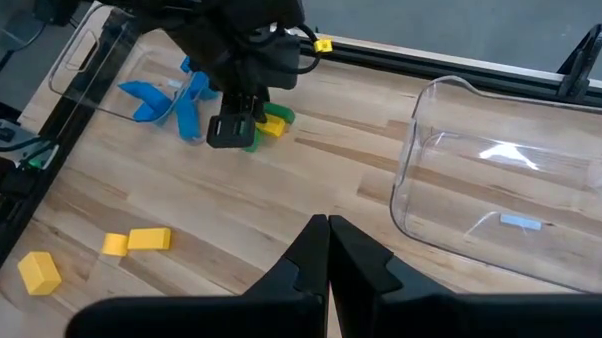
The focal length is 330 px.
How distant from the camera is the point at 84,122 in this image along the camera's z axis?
0.606 metres

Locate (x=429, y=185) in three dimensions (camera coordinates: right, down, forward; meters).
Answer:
(0.157, 0.020, 0.398)

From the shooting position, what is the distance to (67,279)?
50.3 centimetres

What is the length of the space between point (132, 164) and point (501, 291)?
0.552 metres

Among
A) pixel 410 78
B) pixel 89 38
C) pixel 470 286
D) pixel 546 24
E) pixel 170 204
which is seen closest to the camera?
pixel 470 286

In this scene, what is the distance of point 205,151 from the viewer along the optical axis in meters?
0.509

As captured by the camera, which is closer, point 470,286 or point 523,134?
point 470,286

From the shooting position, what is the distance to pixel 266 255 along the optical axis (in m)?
0.426

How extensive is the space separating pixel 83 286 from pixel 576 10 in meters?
1.862

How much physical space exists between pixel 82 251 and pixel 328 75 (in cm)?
47.5

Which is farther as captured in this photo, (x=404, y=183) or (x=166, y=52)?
(x=166, y=52)

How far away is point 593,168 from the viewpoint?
35.5 centimetres

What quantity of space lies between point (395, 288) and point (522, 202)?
382mm

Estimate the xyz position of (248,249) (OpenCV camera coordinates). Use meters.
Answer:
(-0.070, 0.108, 0.436)

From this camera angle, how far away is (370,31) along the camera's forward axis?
157.3cm

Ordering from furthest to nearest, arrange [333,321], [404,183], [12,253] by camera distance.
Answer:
[12,253] > [404,183] > [333,321]

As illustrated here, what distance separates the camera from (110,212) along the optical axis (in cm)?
52.3

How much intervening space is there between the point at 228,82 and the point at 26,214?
0.476 metres

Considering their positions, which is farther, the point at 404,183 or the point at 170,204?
the point at 170,204

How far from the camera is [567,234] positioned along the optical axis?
0.342 metres

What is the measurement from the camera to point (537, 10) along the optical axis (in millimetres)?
1368

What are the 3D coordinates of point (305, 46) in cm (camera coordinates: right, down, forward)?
(0.7, -18.9, 50.5)

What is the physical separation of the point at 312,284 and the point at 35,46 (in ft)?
10.009
